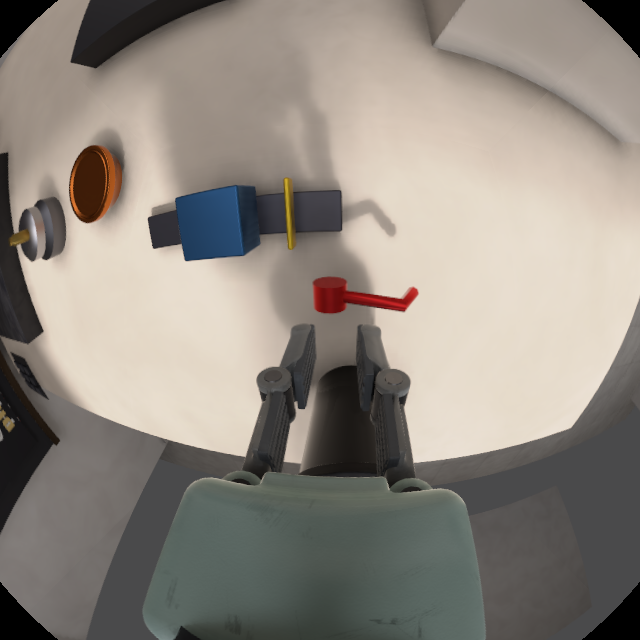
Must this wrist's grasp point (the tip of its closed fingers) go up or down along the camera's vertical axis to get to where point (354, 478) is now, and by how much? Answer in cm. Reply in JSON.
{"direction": "down", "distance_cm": 2.0}

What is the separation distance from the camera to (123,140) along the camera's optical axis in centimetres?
16.6

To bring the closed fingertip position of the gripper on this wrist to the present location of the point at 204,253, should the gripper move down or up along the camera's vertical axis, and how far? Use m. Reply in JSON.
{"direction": "up", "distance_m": 0.072}

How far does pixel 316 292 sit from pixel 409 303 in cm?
6.7

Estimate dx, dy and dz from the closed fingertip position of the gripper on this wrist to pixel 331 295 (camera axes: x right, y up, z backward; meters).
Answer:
(0.000, 0.037, -0.041)

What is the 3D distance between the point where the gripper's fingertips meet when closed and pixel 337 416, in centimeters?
10.4

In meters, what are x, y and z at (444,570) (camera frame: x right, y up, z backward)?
(0.024, -0.048, -0.026)

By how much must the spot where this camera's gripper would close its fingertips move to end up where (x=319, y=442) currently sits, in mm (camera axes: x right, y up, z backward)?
(-9, -85, -62)

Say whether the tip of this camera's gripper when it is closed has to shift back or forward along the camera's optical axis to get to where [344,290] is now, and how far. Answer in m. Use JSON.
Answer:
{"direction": "forward", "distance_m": 0.044}

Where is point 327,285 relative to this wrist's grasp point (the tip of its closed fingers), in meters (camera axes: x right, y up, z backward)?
(-0.003, 0.045, -0.043)

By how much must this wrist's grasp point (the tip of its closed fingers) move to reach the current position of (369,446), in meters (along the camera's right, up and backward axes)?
(0.032, -0.082, -0.046)

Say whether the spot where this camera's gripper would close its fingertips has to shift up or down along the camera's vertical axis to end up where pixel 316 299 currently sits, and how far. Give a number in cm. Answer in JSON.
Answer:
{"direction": "up", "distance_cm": 3.5}

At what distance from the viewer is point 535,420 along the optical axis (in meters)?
0.326

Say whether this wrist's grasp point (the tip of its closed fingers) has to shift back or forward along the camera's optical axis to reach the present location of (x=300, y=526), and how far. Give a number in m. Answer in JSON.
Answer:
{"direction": "back", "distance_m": 0.096}

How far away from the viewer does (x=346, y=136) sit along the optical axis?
6.71 inches

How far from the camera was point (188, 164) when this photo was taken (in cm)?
18.6

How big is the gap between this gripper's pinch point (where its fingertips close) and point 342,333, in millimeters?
129

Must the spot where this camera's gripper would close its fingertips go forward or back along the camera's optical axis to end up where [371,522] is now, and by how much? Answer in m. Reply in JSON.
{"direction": "back", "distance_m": 0.096}
